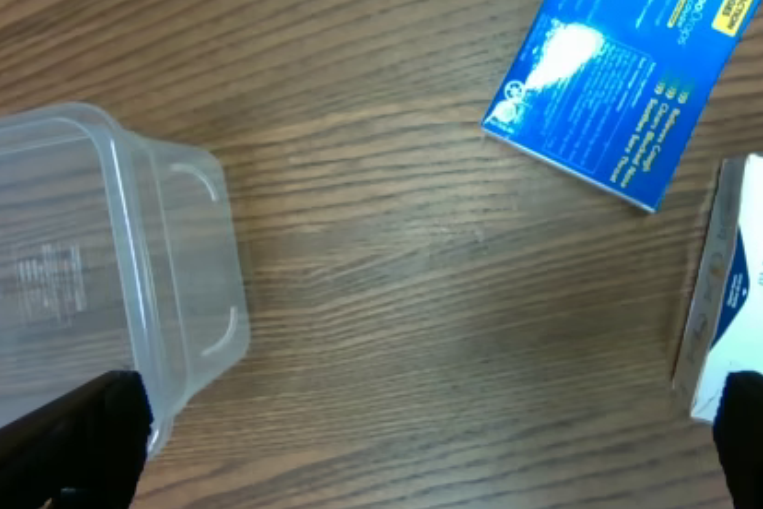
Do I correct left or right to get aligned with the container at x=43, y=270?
Left!
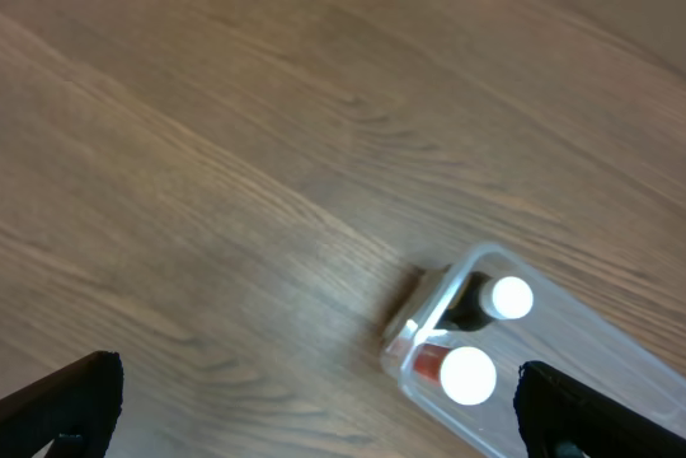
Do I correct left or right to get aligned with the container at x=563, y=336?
Right!
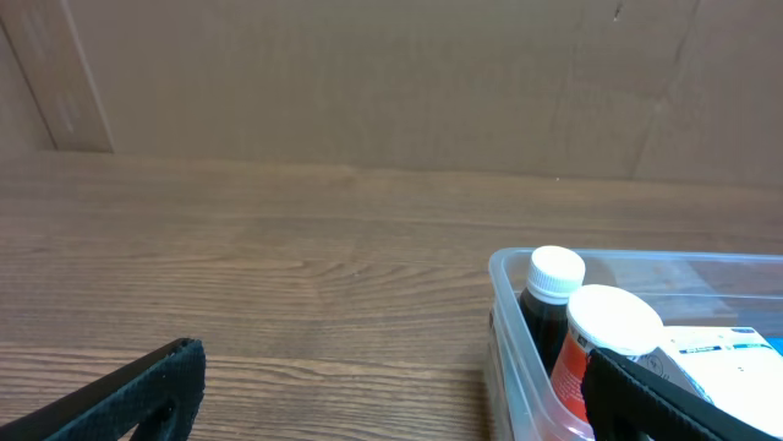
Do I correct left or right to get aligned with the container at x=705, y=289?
Right!
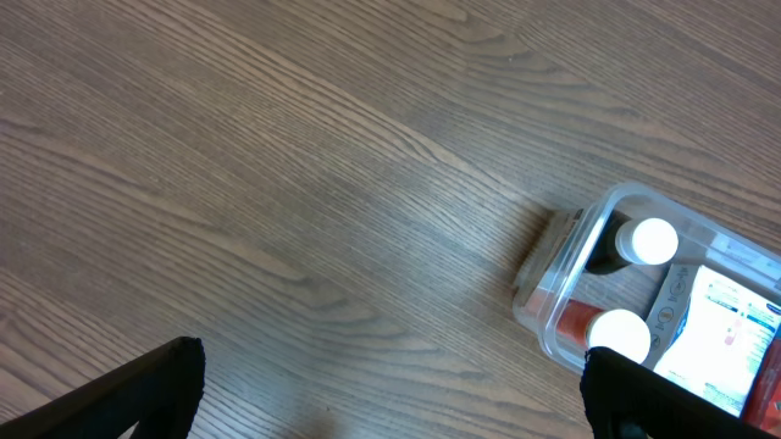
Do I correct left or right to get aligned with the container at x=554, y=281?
Right!
